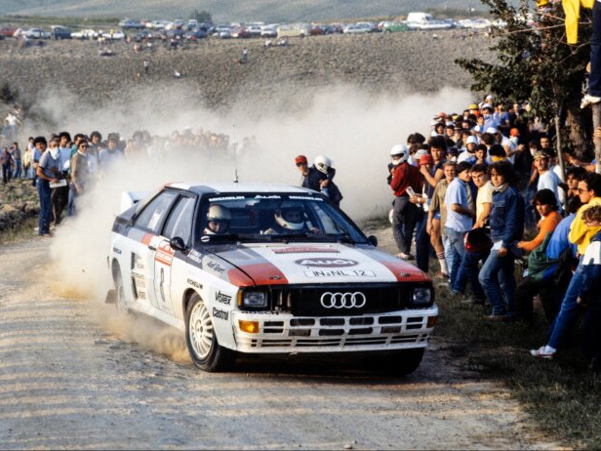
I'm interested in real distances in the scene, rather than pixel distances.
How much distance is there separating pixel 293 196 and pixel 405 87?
198ft

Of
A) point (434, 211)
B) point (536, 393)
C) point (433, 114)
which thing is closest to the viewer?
point (536, 393)

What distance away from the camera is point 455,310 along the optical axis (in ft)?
39.7

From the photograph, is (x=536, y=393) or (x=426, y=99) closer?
(x=536, y=393)

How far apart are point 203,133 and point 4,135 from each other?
67.9ft

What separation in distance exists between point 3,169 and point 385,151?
1320 cm

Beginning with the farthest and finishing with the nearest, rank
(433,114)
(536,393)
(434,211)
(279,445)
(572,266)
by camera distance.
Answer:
1. (433,114)
2. (434,211)
3. (572,266)
4. (536,393)
5. (279,445)

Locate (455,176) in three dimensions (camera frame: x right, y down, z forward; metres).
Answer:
(1.85, -0.59, 12.98)

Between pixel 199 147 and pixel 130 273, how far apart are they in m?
19.3

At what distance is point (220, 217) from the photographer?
9.46m

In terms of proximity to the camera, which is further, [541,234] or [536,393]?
[541,234]

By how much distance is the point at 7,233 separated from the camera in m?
21.4

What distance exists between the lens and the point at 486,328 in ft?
36.3

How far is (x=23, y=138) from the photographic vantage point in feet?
200

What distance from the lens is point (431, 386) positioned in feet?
28.4

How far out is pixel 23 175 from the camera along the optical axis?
3880 cm

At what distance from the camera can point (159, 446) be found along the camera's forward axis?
21.2 feet

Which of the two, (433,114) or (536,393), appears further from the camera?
(433,114)

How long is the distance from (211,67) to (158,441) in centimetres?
7305

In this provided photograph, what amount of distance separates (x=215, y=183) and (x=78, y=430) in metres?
3.89

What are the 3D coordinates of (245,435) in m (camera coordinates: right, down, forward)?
(-0.35, 1.32, 6.81)

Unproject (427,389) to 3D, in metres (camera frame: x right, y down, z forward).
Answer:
(1.00, 1.29, 8.49)

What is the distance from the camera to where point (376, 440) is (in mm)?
6852
